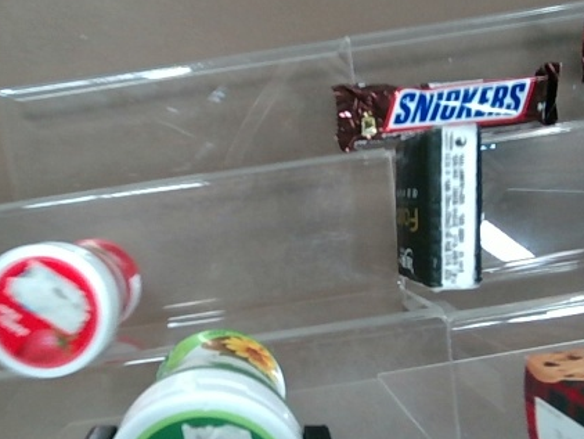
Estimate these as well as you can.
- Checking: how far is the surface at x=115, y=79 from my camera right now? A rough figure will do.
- About 371 millimeters.
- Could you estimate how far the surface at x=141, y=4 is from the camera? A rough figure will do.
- About 374 millimeters.
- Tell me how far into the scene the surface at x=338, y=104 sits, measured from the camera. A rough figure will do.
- About 357 millimeters.
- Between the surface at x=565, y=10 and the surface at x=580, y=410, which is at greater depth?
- The surface at x=565, y=10.
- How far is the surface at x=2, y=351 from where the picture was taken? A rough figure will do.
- About 200 millimeters.
